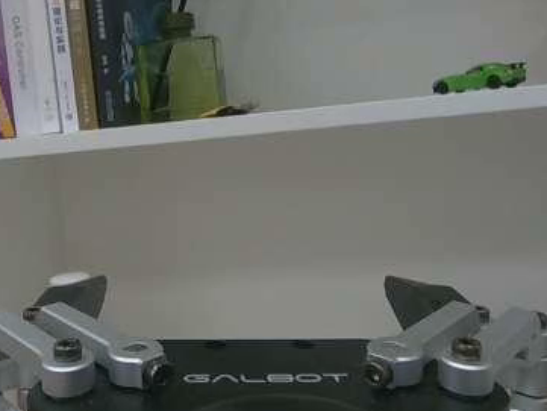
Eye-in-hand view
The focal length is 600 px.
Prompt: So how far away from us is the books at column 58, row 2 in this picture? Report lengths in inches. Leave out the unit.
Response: 21.9

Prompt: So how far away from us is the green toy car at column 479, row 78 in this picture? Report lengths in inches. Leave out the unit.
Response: 21.4

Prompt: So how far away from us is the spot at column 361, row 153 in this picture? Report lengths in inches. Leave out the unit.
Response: 29.6

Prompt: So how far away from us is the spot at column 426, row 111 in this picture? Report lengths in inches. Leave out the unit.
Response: 19.9

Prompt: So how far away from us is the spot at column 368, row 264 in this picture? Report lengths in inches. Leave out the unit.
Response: 30.5

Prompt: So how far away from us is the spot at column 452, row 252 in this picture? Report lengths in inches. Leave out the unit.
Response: 30.1

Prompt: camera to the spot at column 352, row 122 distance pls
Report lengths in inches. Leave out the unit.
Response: 20.1

